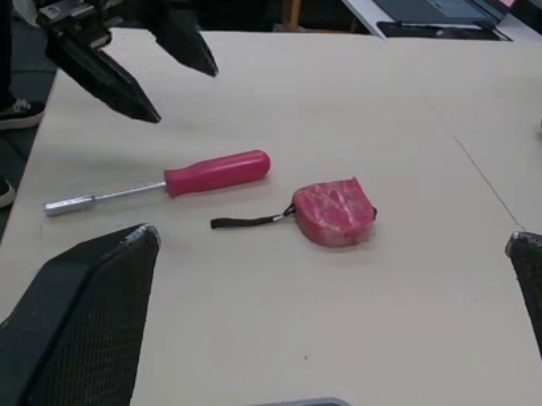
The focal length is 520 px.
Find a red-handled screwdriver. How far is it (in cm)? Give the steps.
Pixel: (245, 167)
Edges: (43, 209), (269, 162)
Span in the image = √((269 - 43)² + (209 - 162)²) = 231 px
Real span ≈ 17.1 cm
Distance from the camera = focal length × real span / span in the image = 520 × 17.1 / 231 = 38.5 cm
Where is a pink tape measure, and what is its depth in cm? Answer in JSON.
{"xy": [333, 214], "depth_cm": 38.2}
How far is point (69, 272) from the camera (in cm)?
7.4
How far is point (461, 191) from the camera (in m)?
0.450
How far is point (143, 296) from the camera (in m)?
0.096
